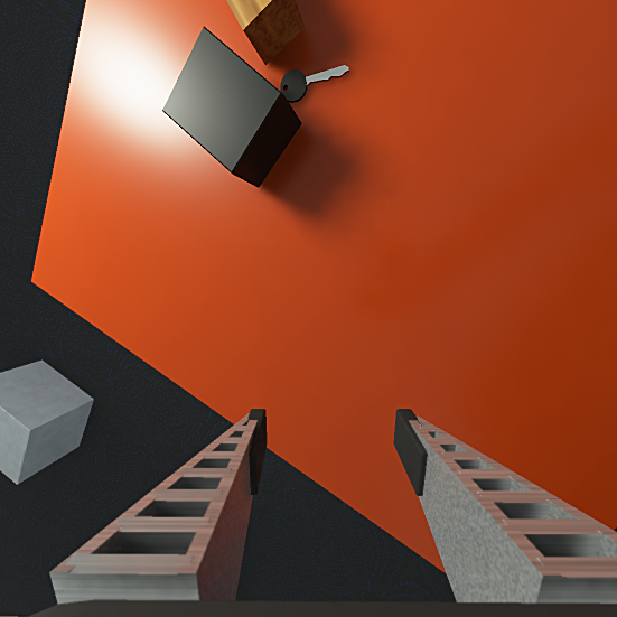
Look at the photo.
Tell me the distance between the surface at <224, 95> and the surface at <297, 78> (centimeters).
6.4 cm.
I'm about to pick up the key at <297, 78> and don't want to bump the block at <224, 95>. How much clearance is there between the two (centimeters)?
0.5 cm.
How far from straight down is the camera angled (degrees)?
18 deg.
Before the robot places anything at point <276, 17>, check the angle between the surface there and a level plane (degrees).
90 deg.
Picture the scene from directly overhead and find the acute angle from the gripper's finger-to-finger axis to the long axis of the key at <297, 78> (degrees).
16 deg.
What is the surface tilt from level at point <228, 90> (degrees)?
0 deg.
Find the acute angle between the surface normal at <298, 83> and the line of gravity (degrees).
0 deg.
